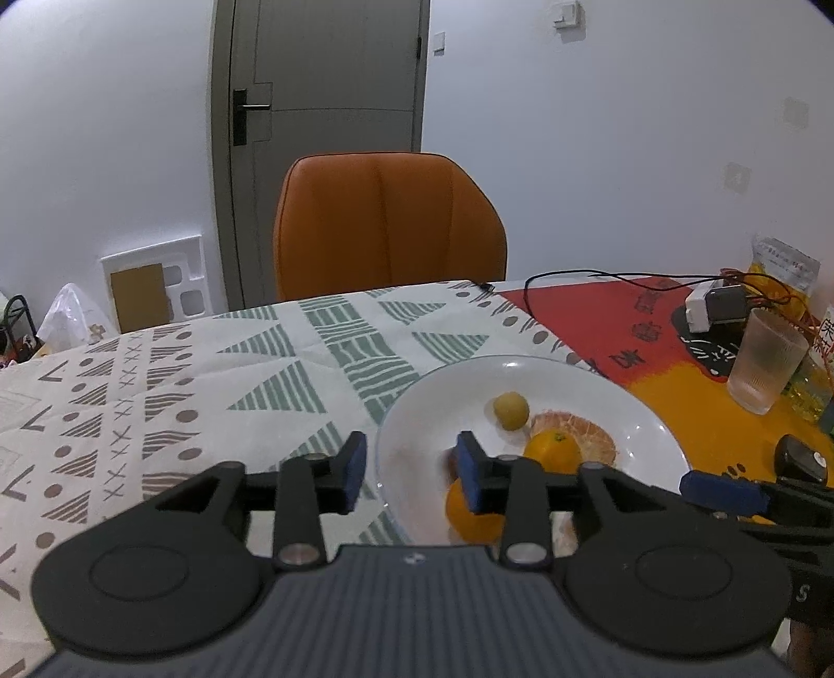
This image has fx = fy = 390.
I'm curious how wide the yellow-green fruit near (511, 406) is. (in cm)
2.5 cm.
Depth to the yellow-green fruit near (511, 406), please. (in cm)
27.7 cm.
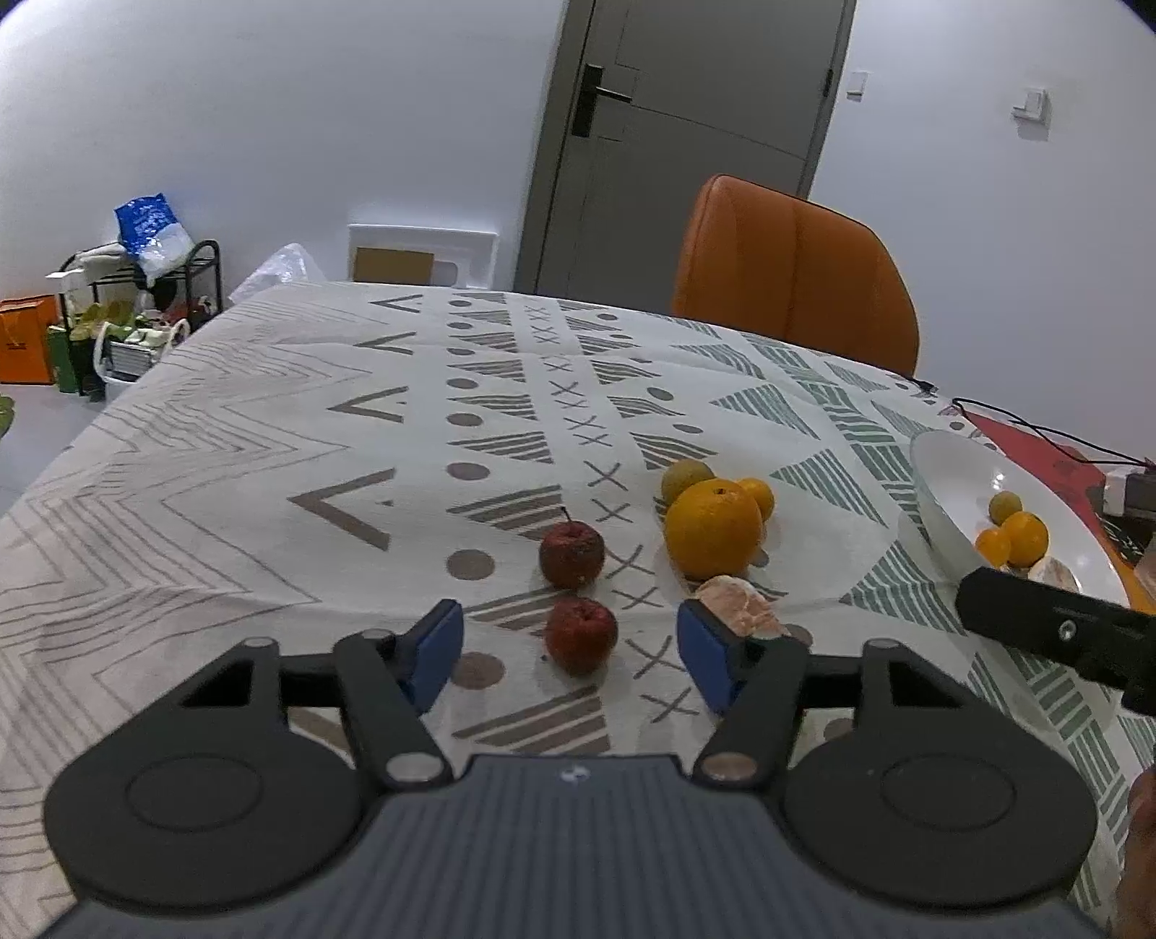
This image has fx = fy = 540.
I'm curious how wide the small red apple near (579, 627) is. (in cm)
2.3 cm.
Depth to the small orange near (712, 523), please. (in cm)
20.6 cm.
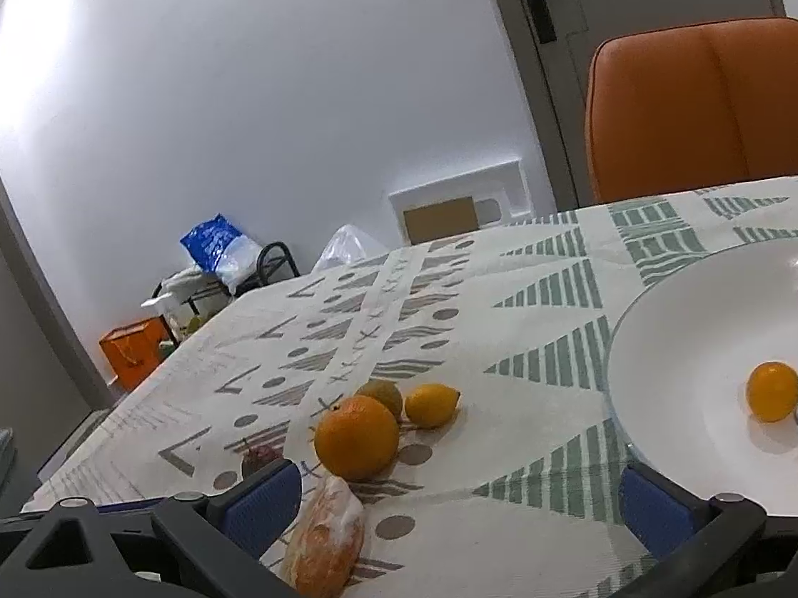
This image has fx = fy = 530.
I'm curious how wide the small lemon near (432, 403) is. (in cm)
2.8 cm.
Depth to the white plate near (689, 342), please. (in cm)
24.4 cm.
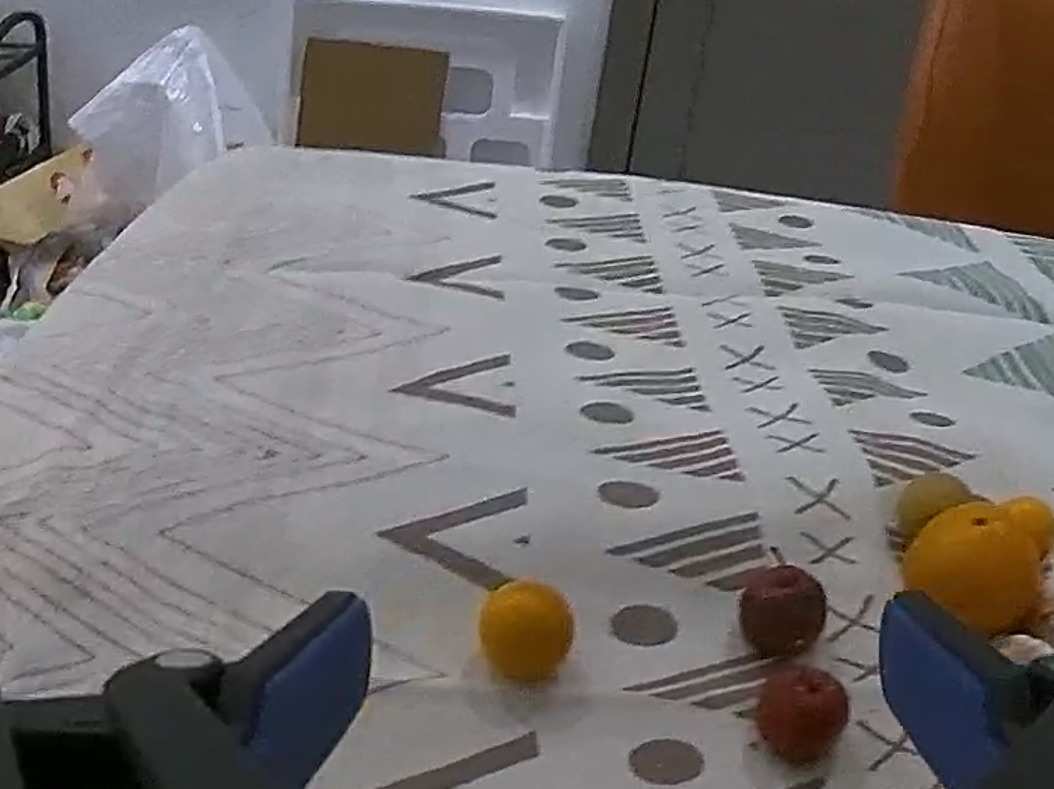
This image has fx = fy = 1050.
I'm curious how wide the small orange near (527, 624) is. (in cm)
2.4 cm.
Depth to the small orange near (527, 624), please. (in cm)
25.6 cm.
